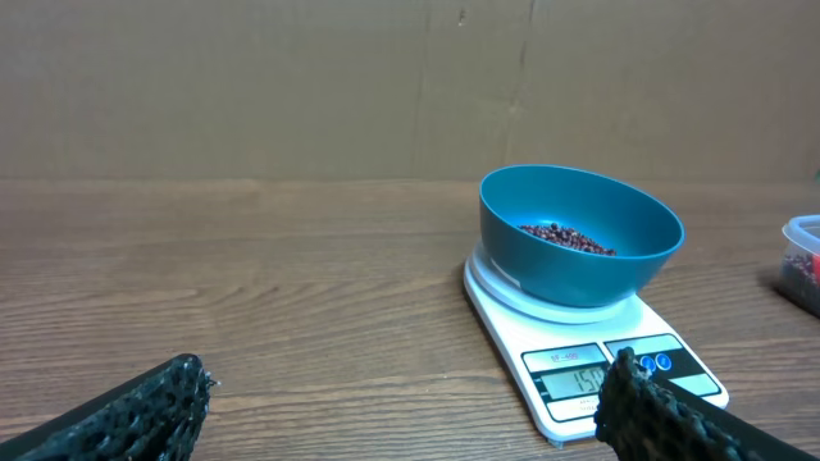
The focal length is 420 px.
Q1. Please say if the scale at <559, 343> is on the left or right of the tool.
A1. Confirmed: right.

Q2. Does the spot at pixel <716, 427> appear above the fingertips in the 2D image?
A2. No.

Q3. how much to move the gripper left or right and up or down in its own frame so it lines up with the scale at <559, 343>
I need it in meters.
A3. To line the gripper up with the scale at <559, 343> in its own frame, it should move 0.11 m to the right and 0.15 m down.

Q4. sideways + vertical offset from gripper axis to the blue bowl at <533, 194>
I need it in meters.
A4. It's 0.13 m to the right and 0.08 m down in the gripper's frame.

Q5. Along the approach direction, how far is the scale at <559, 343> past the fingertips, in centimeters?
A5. About 18 cm along the axis.

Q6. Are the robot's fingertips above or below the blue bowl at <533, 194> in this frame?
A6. The robot's fingertips appear below the blue bowl at <533, 194> in the frame.

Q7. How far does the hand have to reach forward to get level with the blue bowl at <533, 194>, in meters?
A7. Approximately 0.34 m.

